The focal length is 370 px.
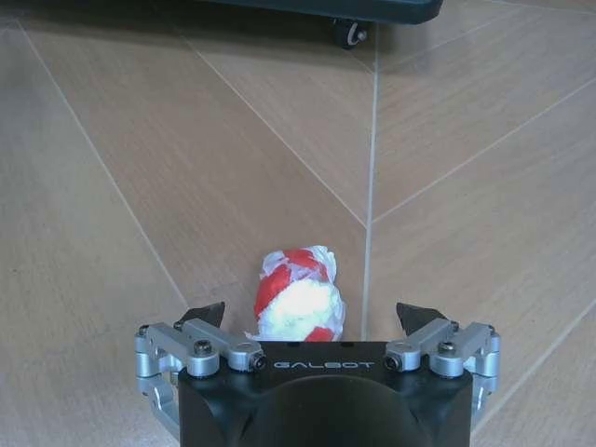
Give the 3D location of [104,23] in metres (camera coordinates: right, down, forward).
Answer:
(-0.211, -0.228, 0.407)

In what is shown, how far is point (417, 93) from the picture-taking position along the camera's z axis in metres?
0.369

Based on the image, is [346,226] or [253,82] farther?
[253,82]

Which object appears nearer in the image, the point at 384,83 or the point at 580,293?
the point at 580,293

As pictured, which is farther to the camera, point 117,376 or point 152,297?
point 152,297

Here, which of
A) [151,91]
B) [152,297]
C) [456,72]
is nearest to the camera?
[152,297]

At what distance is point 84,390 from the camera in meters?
0.209

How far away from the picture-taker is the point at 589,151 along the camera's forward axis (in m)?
0.340

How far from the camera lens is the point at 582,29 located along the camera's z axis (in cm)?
45.3

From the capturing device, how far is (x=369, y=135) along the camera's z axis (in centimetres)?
33.3

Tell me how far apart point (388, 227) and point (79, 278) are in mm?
223

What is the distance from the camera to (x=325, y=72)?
379mm

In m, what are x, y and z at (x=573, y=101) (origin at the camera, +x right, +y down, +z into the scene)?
(0.293, -0.130, 0.378)

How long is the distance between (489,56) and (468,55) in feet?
0.079

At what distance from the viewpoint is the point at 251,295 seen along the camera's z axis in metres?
0.245

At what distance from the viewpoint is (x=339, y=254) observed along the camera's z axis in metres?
0.267

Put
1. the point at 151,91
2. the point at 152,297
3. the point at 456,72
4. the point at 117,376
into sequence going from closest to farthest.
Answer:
the point at 117,376 < the point at 152,297 < the point at 151,91 < the point at 456,72

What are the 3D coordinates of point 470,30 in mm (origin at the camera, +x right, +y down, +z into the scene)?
(216, -238, 438)

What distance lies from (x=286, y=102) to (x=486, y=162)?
19.1 cm

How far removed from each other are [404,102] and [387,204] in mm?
129

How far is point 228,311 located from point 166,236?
0.076 m

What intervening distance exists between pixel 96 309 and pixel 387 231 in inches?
8.28

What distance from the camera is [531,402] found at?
220 millimetres
